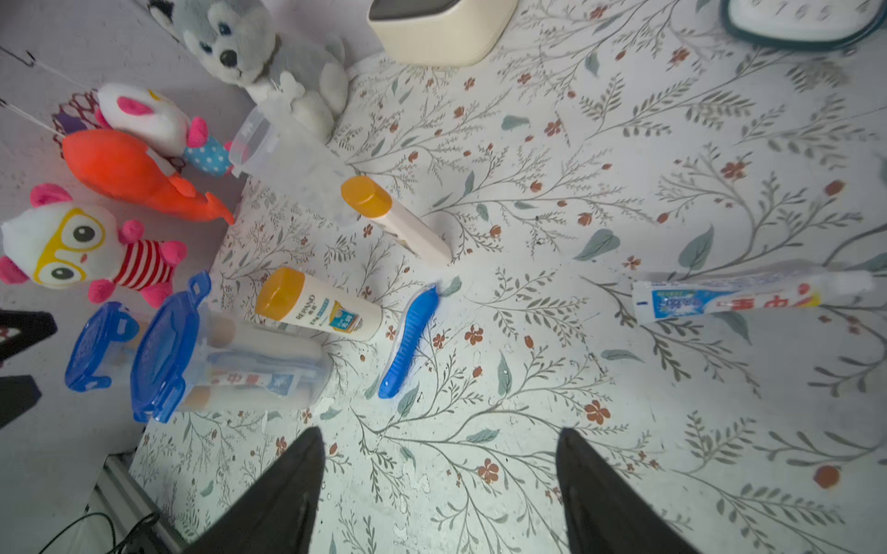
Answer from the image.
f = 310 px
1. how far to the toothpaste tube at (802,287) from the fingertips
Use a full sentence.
The separation between the fingertips and the toothpaste tube at (802,287) measures 0.214 m.
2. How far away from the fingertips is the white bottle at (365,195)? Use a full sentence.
Distance from the claw tips to the white bottle at (365,195) is estimated at 0.172 m.
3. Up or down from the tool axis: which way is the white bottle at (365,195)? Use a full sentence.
For pointing at the white bottle at (365,195), the required vertical shift in the gripper's own frame is up.
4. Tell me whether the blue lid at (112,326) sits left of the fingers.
Yes
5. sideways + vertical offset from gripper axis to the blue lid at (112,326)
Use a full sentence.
To center the blue lid at (112,326) on the tool axis, the gripper moves 0.360 m left and 0.113 m down.
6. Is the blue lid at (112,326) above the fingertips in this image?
Yes.
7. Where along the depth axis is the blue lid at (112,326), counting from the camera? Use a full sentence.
In this image, the depth of the blue lid at (112,326) is roughly 0.337 m.
